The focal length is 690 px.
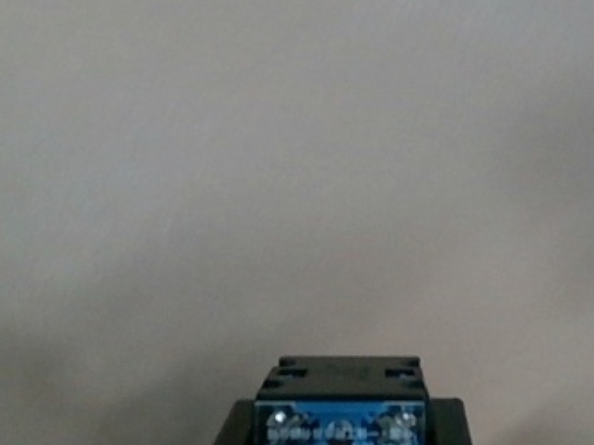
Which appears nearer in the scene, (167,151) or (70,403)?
(167,151)

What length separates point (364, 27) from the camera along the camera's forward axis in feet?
0.947

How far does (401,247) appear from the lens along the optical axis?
30.6 centimetres

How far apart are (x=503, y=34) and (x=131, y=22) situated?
158 mm

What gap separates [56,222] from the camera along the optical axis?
0.324 meters

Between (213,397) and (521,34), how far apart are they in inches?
8.42

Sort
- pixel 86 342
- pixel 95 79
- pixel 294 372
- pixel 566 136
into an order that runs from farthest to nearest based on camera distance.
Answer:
pixel 86 342, pixel 95 79, pixel 566 136, pixel 294 372

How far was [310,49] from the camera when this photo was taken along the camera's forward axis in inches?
11.56

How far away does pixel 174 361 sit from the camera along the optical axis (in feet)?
1.084

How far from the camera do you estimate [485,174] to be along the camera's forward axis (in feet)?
0.966

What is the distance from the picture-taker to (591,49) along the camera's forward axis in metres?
0.277

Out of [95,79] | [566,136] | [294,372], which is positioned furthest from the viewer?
[95,79]

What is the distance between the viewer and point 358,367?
156 mm

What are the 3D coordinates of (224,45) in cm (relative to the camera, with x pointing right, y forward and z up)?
(-3.0, 29.8, 7.6)

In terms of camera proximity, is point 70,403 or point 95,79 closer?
point 95,79

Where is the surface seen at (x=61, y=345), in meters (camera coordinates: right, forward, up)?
(-0.105, 0.334, -0.056)

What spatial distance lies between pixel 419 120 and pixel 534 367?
0.125m

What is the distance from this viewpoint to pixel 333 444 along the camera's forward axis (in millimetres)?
136

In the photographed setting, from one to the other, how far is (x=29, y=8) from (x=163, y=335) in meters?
0.154

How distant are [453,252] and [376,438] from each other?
17.9 cm

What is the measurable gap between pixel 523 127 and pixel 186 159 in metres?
0.147

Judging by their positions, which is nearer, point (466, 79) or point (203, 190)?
point (466, 79)

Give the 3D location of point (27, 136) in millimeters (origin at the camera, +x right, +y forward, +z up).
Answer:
(-116, 318, 38)
